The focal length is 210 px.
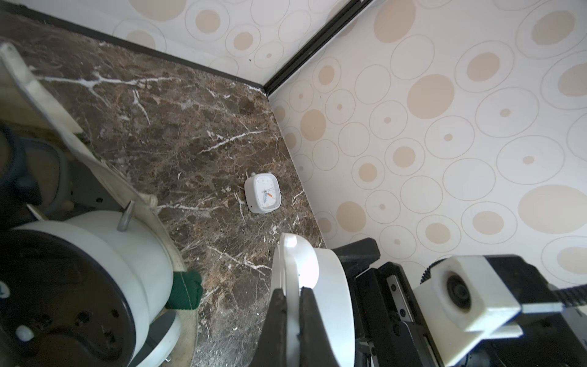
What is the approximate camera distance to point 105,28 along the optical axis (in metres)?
0.403

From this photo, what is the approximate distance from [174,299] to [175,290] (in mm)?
10

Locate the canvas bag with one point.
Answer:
(47, 104)

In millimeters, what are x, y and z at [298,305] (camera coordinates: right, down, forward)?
(3, 46, 82)

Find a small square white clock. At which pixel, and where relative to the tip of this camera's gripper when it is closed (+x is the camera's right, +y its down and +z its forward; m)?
[263, 194], offset (-0.070, -0.024, 0.418)

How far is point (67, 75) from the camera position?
12.69 inches

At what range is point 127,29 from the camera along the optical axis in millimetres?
424

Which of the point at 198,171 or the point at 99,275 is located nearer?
the point at 99,275

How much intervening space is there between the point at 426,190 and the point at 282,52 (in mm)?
599

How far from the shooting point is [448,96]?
52.7cm

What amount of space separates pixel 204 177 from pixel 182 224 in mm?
106

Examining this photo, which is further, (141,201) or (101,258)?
(141,201)

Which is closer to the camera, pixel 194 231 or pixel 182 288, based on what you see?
pixel 182 288

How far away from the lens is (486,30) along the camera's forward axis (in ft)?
1.551

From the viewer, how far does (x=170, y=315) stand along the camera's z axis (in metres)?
0.181

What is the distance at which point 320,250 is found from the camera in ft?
0.440

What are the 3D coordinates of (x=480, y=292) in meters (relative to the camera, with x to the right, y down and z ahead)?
(0.104, 0.056, 0.112)

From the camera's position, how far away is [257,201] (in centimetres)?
48.8

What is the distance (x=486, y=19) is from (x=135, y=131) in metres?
0.784
